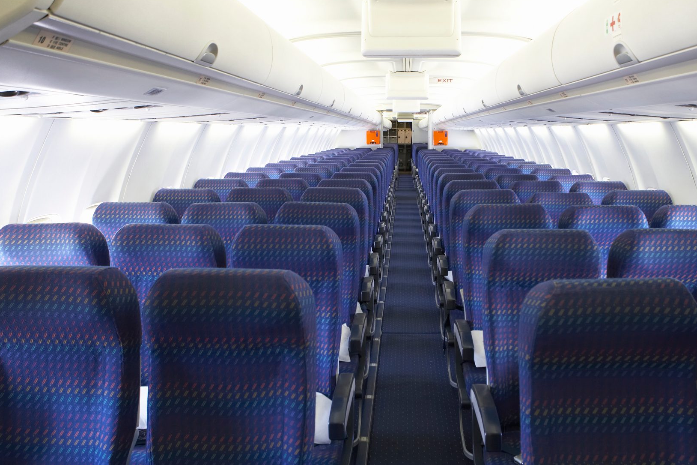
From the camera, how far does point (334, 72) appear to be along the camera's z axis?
444 inches

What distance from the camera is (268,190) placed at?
5.09m

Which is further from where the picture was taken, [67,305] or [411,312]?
[411,312]

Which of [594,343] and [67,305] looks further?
[67,305]

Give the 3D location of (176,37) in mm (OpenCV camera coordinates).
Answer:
(-952, -1088, 2755)

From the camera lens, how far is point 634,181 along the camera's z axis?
7.89 metres

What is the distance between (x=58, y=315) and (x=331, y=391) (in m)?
1.40

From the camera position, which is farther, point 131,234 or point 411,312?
point 411,312

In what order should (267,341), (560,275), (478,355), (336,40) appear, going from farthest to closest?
(336,40) → (478,355) → (560,275) → (267,341)

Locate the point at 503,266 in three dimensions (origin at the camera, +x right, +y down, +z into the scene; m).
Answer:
(0.76, 0.17, 2.33)

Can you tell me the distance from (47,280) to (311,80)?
17.6 feet

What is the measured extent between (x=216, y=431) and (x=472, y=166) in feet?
27.6

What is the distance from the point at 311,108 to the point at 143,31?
5808 mm

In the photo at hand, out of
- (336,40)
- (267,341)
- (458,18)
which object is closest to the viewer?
(267,341)

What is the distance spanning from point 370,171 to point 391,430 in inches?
184

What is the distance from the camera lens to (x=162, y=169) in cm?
799

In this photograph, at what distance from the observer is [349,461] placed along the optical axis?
91.7 inches

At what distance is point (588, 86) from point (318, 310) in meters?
3.05

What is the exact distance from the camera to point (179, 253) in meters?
2.88

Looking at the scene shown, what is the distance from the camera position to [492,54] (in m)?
8.63

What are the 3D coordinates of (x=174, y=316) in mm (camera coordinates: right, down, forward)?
(-562, 270, 1643)

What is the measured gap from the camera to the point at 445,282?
3.92m

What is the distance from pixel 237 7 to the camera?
3647mm
